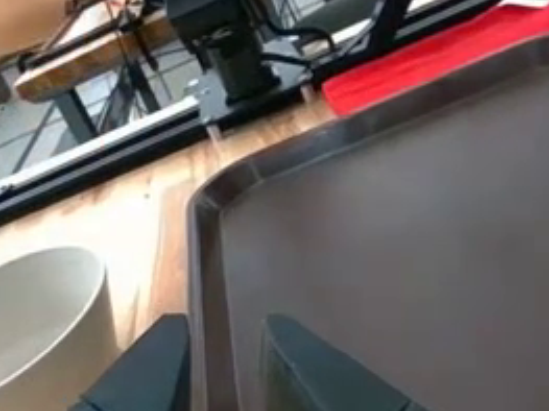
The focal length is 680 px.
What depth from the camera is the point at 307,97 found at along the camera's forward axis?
73.0cm

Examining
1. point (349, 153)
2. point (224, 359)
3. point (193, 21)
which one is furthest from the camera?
point (193, 21)

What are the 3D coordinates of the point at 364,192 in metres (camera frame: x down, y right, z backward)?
(-0.009, 0.064, -0.514)

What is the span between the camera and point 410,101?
59.1cm

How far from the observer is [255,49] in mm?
731

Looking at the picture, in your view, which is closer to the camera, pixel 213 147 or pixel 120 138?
pixel 213 147

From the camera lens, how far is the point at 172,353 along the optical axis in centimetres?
8.7

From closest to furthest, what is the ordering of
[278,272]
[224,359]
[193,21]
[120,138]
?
[224,359]
[278,272]
[193,21]
[120,138]

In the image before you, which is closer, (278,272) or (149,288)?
(278,272)

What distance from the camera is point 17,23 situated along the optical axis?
0.369 m

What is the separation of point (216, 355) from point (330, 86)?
1.299 ft

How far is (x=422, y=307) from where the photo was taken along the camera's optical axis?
0.380 metres

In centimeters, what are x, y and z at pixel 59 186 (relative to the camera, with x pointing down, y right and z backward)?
(-2.2, -25.2, -76.6)

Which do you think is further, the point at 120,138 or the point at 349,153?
the point at 120,138

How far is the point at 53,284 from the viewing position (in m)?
0.480

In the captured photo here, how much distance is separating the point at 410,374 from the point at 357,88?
0.397 m

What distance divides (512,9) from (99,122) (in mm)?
1481

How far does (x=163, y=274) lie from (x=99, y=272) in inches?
3.87

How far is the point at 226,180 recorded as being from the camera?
0.589 meters

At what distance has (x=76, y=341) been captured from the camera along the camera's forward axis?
37.1cm

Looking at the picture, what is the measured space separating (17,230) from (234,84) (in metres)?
0.293

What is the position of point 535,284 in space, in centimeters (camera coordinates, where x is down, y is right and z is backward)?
(4.1, 13.0, -36.5)

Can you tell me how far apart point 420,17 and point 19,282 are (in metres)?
0.521
